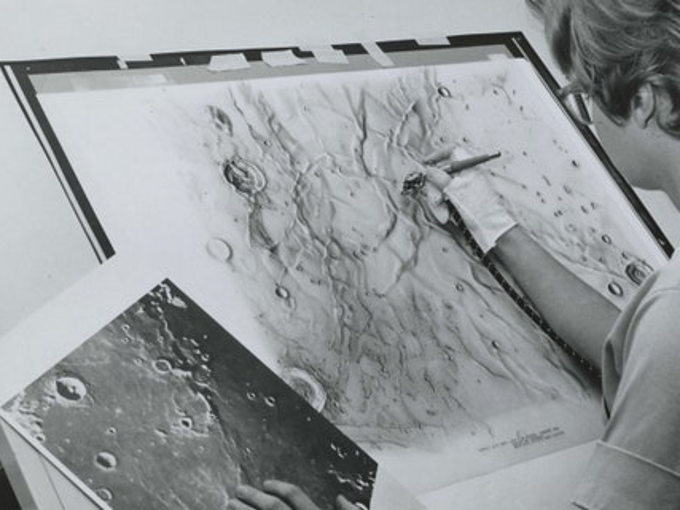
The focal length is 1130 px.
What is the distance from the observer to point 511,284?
58.7 inches

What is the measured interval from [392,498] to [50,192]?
1.69 ft

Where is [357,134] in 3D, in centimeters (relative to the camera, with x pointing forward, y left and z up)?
(146, -2, 15)

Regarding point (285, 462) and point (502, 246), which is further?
point (502, 246)

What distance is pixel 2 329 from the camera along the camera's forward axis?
1211mm

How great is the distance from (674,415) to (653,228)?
0.43m

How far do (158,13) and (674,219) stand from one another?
2.52 ft

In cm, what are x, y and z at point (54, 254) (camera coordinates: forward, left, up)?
(125, 31, 0)

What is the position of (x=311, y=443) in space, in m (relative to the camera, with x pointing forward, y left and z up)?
(1.27, 0.03, -0.21)

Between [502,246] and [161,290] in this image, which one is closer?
[161,290]

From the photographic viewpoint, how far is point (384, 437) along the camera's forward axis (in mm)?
1313

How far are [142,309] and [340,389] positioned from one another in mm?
245

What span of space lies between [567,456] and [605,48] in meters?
0.52

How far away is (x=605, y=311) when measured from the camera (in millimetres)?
1508

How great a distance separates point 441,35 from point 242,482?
0.70 m

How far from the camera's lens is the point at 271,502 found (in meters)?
1.23

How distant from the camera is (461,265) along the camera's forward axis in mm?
1468

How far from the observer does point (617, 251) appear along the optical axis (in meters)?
1.58

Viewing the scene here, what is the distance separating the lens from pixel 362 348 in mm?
1350

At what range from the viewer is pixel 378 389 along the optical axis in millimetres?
1336
